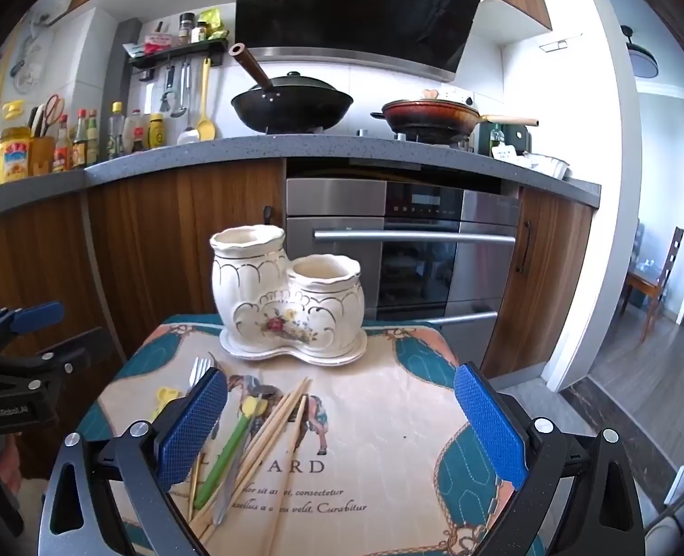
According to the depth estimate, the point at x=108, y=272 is 48.3 cm from the camera.
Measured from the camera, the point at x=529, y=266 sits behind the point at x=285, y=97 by 12.0 cm.
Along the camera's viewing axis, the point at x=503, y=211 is 61.9 cm out.
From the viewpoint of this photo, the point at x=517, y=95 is 92.6 cm away.
